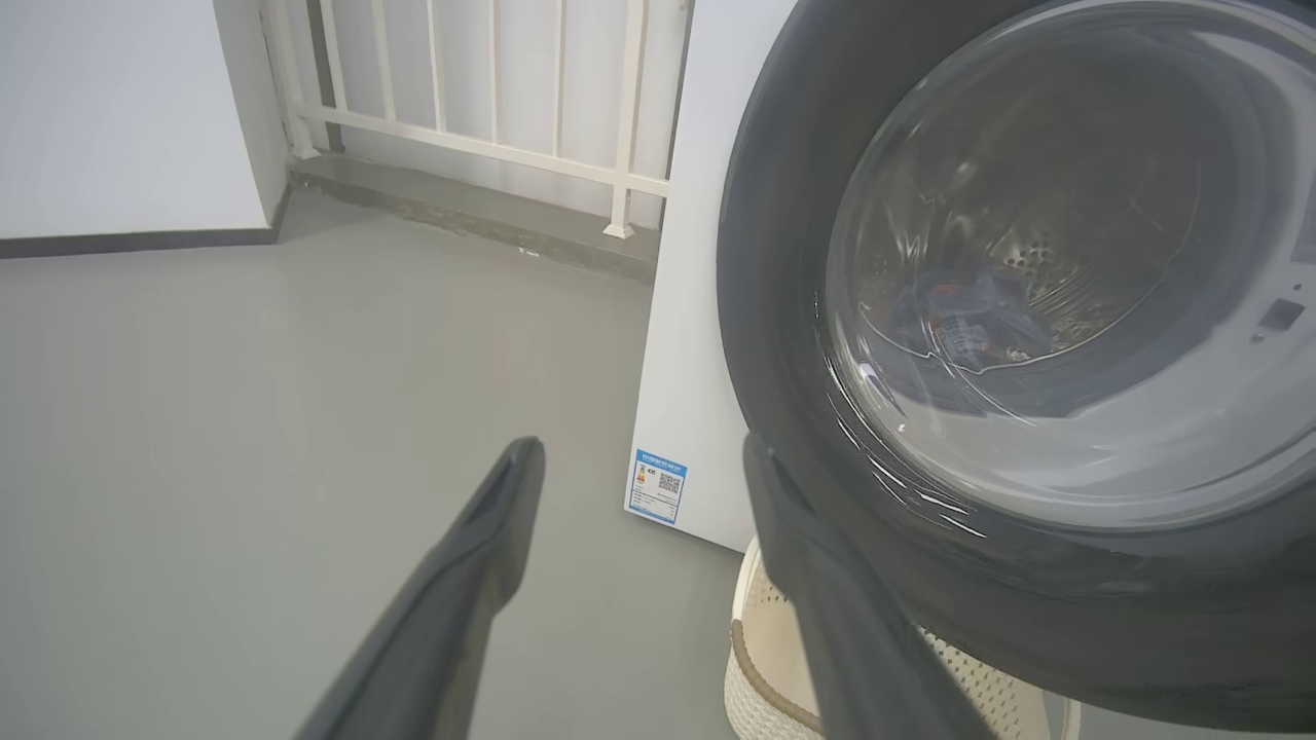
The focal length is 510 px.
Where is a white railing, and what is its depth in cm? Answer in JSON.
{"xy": [303, 111], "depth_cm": 130.3}
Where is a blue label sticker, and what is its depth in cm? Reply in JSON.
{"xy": [660, 476], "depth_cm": 62.1}
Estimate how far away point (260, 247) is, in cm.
123.7
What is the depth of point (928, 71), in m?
0.351
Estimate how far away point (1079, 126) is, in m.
0.360
